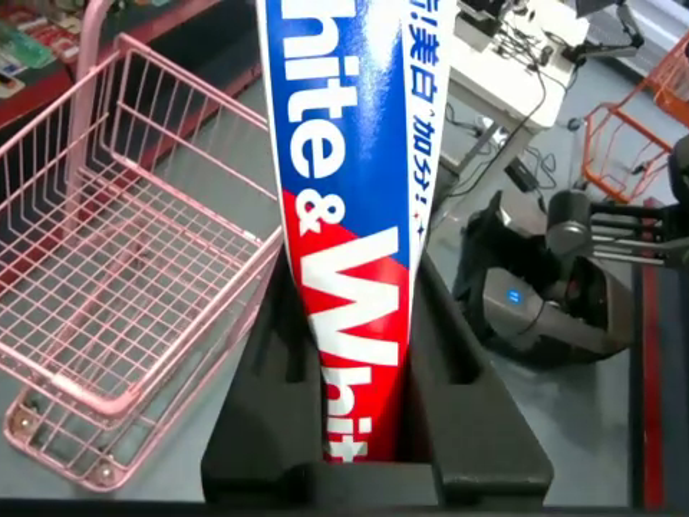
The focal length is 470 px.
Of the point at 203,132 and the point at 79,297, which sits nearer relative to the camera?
the point at 79,297

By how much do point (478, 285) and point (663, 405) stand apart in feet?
2.944

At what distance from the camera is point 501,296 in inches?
56.69

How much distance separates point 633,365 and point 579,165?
105.4cm

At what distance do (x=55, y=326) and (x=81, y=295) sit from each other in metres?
0.105

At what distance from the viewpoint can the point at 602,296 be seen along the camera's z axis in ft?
5.344

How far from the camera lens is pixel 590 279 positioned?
1686mm

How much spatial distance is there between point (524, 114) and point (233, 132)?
991 mm

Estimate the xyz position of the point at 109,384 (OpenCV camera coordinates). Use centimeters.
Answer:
(-58.2, 31.0, 111.7)

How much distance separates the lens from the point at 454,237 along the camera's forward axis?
1825 mm

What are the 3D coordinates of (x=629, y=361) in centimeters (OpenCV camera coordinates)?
(105.7, 38.6, 187.1)

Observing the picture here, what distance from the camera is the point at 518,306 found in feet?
4.748

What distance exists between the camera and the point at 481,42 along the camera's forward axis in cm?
118.5

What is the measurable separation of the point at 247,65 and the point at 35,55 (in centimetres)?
85.2

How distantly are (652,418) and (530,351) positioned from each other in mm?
562

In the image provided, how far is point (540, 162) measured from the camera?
233.6 centimetres

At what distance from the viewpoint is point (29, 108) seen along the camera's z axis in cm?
90.3

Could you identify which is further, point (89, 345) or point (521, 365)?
point (521, 365)

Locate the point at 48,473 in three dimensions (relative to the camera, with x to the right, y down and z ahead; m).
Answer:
(-0.660, 0.477, 0.994)

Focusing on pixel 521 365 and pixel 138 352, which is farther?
pixel 521 365

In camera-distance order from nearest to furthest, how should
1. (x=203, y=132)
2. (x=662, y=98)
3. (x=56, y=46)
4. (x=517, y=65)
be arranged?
(x=56, y=46) < (x=517, y=65) < (x=203, y=132) < (x=662, y=98)

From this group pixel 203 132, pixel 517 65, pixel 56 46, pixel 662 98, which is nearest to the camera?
pixel 56 46

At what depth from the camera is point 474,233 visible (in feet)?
5.781
